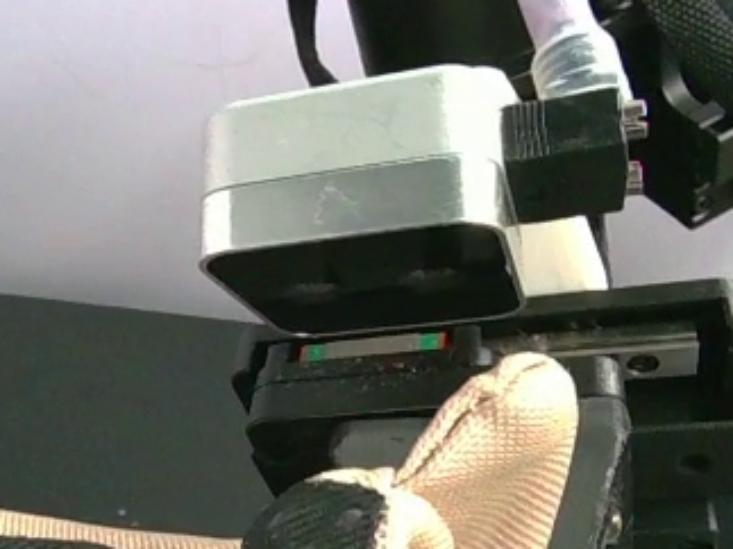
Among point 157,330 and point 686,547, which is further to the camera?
point 157,330

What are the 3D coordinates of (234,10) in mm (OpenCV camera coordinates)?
(-96, -190, 665)

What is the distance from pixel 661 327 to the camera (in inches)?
6.74

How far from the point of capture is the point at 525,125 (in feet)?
0.40

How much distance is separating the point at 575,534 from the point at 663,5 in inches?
5.33

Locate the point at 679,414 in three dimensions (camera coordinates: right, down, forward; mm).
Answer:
(62, 28, 175)

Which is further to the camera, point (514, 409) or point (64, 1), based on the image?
point (64, 1)

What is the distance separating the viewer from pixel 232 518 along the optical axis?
578mm

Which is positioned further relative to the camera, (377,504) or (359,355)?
(359,355)

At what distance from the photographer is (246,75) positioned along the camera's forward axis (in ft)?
2.27

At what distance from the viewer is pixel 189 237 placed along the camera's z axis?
2.539 ft

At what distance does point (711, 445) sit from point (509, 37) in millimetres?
95

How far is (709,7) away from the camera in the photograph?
0.731 ft

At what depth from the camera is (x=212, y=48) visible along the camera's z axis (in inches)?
27.01

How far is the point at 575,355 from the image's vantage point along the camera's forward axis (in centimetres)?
17.0

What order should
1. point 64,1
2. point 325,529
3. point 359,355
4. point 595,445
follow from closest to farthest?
point 325,529 < point 595,445 < point 359,355 < point 64,1

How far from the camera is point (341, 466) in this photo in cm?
16.0

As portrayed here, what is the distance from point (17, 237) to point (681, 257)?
0.58 meters

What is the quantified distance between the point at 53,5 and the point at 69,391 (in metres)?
0.29

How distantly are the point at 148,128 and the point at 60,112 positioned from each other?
72 mm

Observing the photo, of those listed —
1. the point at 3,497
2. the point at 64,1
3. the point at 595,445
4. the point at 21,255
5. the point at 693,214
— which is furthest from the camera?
the point at 21,255

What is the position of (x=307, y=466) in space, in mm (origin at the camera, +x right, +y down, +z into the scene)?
(-12, 39, 178)

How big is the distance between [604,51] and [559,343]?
0.197 ft
